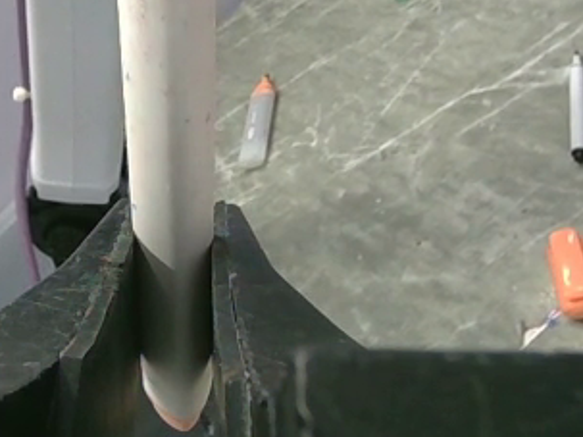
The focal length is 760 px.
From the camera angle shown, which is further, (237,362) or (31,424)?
(237,362)

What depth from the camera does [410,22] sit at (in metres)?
0.618

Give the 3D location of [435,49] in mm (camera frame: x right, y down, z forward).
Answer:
(110, -131, 585)

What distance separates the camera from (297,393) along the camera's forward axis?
0.035 m

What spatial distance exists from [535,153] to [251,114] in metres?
0.254

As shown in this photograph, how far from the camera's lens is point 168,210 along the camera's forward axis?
0.361ft

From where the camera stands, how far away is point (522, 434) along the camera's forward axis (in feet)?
0.114

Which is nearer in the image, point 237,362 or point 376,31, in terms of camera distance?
point 237,362

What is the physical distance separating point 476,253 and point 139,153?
388mm

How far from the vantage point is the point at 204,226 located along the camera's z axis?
0.379 ft

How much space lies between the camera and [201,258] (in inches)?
4.67

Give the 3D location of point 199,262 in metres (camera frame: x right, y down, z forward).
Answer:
(-0.015, 0.007, 0.119)

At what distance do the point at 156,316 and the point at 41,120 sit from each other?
350 mm

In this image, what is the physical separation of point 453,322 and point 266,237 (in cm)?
17.2

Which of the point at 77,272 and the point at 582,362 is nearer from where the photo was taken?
the point at 582,362

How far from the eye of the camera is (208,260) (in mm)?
120

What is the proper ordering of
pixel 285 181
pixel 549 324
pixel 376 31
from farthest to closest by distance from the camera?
pixel 376 31 > pixel 285 181 > pixel 549 324

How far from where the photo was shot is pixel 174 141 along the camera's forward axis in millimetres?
103

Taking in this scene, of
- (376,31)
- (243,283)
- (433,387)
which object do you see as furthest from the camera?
(376,31)

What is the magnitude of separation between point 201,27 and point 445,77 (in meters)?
0.491

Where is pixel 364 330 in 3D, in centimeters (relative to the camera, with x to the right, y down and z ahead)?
(4.3, 6.7, 48.3)

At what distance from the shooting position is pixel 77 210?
1.603ft

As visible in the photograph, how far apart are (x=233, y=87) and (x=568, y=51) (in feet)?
1.025
